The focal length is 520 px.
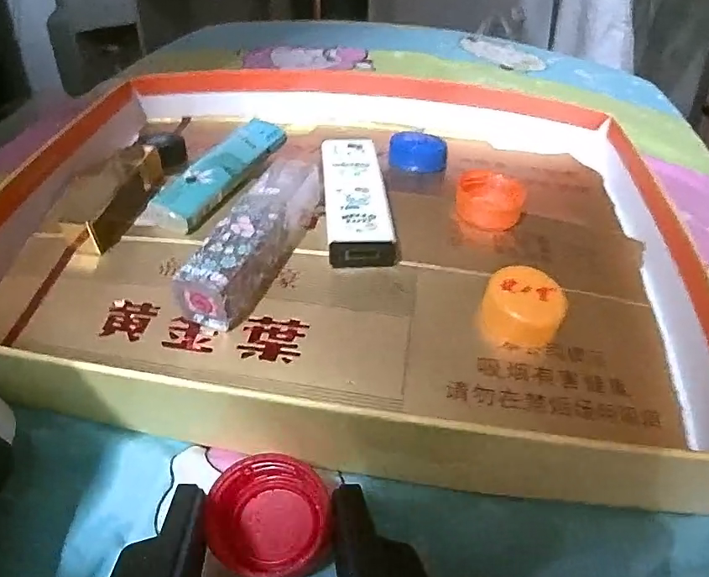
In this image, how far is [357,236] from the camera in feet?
0.63

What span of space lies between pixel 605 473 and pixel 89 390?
0.14 meters

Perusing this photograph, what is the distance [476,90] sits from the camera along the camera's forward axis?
0.28 meters

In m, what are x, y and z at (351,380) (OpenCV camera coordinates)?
(-0.001, 0.028, 0.160)

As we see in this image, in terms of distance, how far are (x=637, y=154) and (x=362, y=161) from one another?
0.14 metres

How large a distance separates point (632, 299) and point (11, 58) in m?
3.07

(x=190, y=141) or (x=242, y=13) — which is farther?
(x=242, y=13)

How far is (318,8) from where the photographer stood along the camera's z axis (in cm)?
154.7

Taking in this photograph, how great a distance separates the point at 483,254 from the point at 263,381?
0.10 metres

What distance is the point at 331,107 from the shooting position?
297 mm

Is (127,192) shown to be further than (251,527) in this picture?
Yes

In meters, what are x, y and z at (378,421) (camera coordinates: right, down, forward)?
(0.006, 0.030, 0.114)

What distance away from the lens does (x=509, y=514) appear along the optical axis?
0.419ft

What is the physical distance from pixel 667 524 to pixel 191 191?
21.6 centimetres

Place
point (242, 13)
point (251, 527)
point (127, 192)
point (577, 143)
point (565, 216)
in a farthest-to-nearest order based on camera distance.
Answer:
1. point (242, 13)
2. point (577, 143)
3. point (565, 216)
4. point (127, 192)
5. point (251, 527)

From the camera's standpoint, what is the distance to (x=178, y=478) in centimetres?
13.1

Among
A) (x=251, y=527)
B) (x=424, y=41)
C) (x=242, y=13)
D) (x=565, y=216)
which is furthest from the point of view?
(x=242, y=13)

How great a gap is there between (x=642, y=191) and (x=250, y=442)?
8.49 inches

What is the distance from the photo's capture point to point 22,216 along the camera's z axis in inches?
8.25

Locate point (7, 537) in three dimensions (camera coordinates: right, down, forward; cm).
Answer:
(-9.8, 7.0, 11.1)

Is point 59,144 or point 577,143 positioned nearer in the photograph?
point 59,144

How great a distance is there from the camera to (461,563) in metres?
0.12

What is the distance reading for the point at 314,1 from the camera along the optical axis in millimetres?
1538
